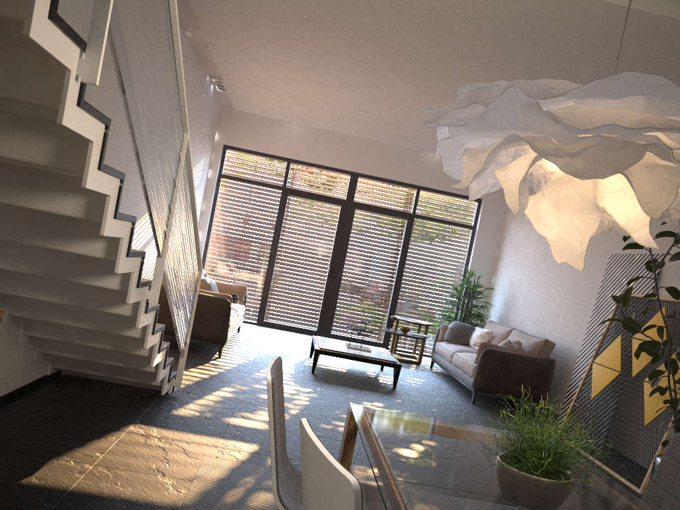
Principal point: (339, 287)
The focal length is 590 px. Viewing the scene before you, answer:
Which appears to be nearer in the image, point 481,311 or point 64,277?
point 64,277

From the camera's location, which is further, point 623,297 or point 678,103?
point 623,297

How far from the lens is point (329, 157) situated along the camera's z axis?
32.7 ft

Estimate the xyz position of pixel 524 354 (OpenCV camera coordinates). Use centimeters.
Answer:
(222, 81, 709)

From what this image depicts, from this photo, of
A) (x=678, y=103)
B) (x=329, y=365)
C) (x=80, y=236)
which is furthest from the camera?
(x=329, y=365)

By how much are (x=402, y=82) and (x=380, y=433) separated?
5123mm

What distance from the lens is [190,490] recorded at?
309cm

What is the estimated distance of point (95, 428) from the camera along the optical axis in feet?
12.3

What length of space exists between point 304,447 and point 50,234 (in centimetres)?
193

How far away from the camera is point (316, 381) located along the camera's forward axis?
6.48 metres

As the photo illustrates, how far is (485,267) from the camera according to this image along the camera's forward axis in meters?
10.3

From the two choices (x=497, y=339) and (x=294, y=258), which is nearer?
(x=497, y=339)

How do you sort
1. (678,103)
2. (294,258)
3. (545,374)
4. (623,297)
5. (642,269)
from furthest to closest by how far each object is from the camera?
1. (294,258)
2. (545,374)
3. (642,269)
4. (623,297)
5. (678,103)

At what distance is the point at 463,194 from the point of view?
1025 cm

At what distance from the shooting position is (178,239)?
3709 mm

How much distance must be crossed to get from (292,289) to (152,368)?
5.97 m

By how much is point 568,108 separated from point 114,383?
429cm

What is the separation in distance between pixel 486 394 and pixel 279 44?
4.53 metres

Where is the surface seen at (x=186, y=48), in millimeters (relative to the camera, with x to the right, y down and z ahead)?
(-1776, -2756, 6793)

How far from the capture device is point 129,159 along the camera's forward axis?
551cm

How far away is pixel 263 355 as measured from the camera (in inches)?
292

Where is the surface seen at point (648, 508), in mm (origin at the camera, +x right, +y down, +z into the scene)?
(1052, 754, 2006)

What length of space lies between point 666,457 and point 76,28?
13.7 ft
